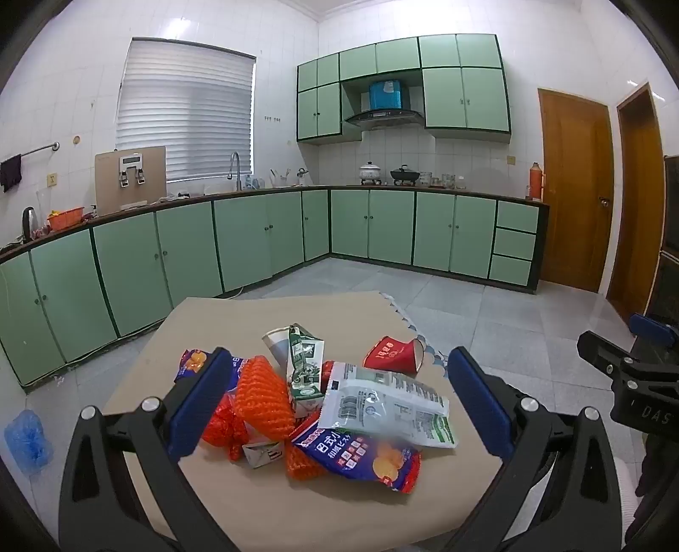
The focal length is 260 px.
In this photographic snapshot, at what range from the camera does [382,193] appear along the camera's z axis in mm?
2299

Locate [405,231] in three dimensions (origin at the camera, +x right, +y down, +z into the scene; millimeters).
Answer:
(565, -429, 2288)

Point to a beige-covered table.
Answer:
(238, 510)

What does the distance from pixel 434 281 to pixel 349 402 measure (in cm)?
201.0

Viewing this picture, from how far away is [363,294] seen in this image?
2.154ft

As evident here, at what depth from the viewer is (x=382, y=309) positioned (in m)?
0.575

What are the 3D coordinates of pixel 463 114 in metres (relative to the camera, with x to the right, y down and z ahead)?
(1.034, -1.400, 1.730)

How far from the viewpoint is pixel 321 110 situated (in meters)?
2.436

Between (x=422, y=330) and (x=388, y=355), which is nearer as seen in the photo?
(x=388, y=355)

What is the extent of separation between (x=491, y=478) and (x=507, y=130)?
2329mm

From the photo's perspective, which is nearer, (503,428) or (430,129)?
(503,428)

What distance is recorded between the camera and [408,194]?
216.3 cm

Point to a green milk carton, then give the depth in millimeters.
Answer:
(304, 365), 301 millimeters

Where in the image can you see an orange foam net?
(261, 397)

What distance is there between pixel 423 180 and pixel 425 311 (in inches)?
48.74

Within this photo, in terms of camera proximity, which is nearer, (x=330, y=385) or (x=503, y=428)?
(x=503, y=428)

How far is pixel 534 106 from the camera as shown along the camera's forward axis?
1600 mm

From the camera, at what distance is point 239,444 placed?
22.9cm

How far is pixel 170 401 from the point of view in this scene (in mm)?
67

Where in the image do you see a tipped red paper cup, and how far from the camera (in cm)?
(395, 355), 37.1 cm

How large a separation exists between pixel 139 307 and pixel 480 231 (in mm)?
2516
